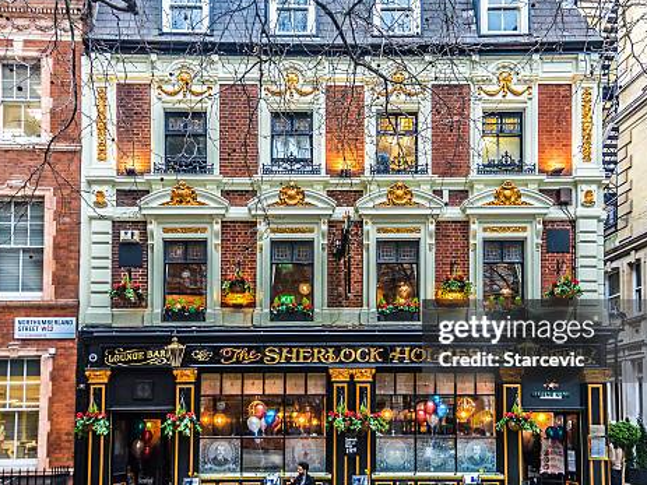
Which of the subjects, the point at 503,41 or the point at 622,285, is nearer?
the point at 503,41

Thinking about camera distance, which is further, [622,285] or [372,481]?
[622,285]

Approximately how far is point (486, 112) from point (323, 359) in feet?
22.2

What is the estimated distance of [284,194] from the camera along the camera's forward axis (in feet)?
73.9

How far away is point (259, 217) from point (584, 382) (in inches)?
321

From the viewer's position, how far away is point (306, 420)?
73.7 ft

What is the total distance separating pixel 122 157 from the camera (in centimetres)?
2267

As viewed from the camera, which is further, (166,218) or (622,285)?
(622,285)

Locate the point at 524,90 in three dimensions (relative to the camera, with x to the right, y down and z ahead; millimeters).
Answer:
(4589, -3474, 22749)

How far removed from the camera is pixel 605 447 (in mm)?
21976

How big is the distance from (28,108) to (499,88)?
34.5ft

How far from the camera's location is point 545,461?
2404cm

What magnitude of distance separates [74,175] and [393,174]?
23.2ft

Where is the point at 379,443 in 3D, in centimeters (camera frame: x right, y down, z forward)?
(125, 451, 2238)

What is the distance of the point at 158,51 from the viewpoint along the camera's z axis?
2275 centimetres

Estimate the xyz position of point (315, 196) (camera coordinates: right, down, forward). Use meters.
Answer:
(-0.19, -1.04, 22.58)

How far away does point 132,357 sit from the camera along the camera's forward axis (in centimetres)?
2196

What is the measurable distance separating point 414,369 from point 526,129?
19.9 feet

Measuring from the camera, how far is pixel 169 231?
74.1 feet

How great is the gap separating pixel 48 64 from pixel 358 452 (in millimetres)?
10744

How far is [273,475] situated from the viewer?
2180 cm
